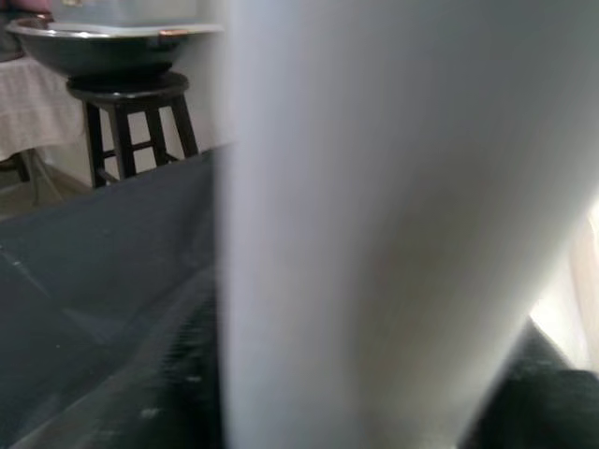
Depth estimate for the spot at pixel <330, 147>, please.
Roughly 4.7 cm from the viewpoint.
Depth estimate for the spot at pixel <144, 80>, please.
Roughly 88.3 cm from the viewpoint.
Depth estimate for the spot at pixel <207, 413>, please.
Roughly 6.3 cm from the viewpoint.
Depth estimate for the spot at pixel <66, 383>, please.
Roughly 20.7 cm from the viewpoint.
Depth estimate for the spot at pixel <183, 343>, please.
Roughly 6.5 cm from the viewpoint.
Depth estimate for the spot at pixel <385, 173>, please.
Roughly 4.8 cm from the viewpoint.
